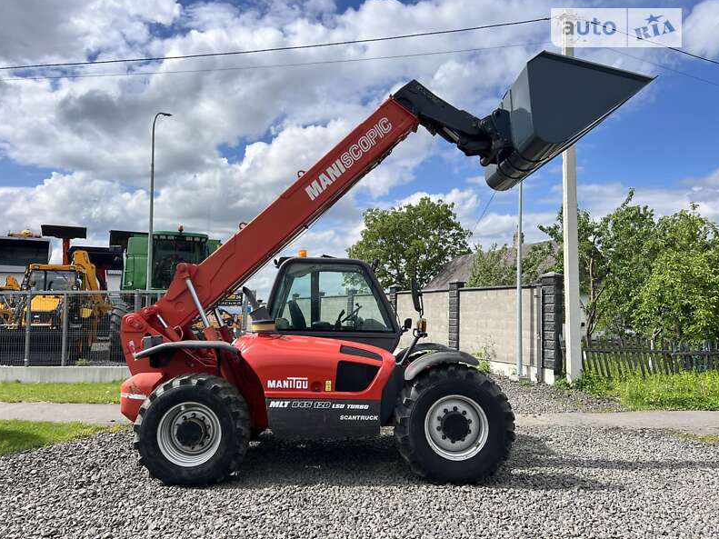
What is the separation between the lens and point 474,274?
31.2m

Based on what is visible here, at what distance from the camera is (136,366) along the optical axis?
5.75m

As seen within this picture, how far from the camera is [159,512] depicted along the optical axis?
14.6ft

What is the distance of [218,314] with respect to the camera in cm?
649

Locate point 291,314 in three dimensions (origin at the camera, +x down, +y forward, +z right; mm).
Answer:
(467, 5999, -715)

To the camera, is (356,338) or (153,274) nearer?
(356,338)

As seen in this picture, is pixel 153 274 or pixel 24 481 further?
pixel 153 274

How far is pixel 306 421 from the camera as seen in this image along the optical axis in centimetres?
524

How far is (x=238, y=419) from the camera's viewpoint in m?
5.12

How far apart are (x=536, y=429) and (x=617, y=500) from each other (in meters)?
3.13

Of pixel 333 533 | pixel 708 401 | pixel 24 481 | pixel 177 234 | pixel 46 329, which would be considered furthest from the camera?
pixel 177 234

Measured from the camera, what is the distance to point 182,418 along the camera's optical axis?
5.18 metres

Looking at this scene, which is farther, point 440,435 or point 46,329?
point 46,329

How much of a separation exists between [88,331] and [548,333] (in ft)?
32.7

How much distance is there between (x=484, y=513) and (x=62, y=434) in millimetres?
5468

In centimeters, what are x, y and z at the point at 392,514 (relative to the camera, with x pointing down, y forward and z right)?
(189, 441, 25)

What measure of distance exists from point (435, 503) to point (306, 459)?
5.91ft

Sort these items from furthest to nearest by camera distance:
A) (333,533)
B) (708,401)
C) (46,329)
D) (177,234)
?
(177,234) > (46,329) > (708,401) > (333,533)

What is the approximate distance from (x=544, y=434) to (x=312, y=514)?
13.6ft

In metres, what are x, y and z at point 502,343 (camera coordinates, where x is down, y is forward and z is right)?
(1.75, 13.57, 3.39)

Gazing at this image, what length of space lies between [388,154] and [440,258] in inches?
1443

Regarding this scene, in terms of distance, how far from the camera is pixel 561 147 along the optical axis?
5.58 meters

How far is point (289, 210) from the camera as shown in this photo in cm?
586
